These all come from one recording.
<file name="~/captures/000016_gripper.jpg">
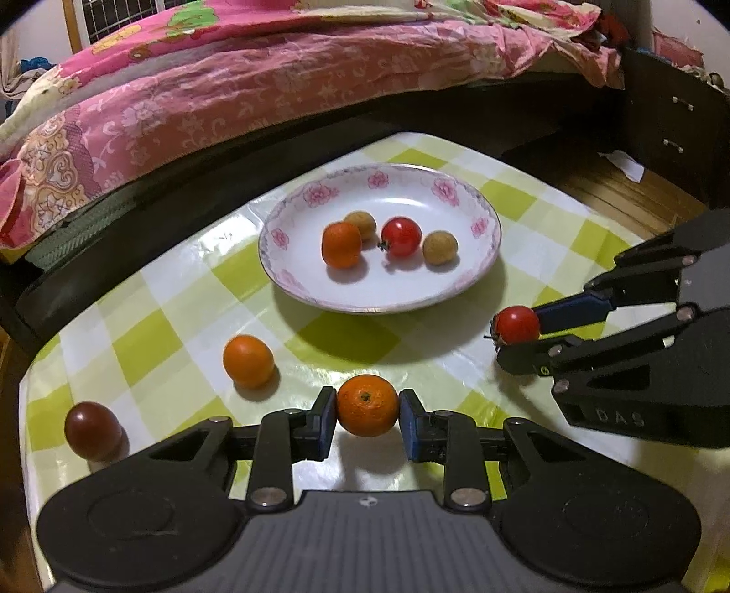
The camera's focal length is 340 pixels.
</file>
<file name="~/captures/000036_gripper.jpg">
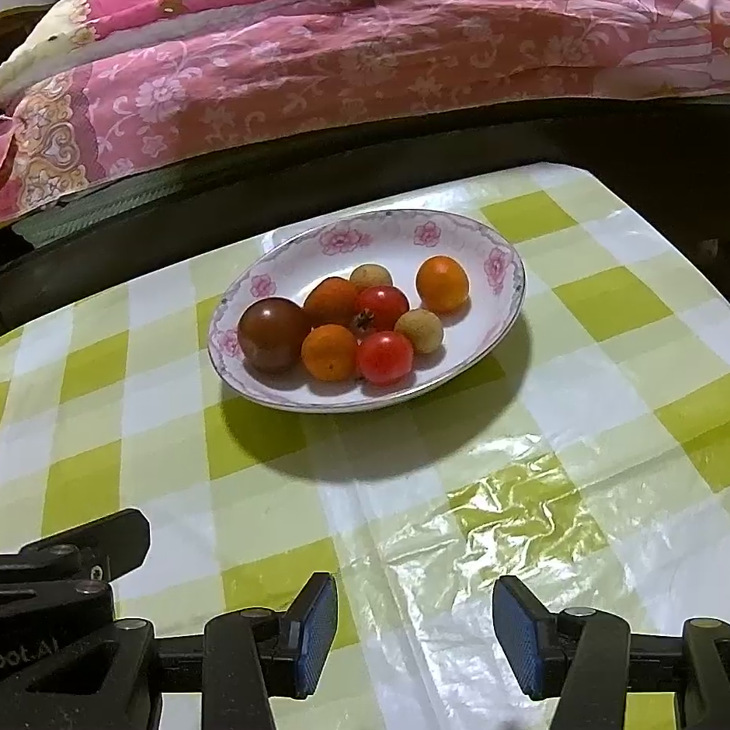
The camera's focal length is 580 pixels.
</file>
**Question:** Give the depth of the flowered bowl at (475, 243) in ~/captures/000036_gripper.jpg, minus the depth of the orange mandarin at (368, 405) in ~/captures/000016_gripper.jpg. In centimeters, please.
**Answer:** 20.0

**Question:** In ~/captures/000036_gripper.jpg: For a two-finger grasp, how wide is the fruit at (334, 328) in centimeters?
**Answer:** 2.9

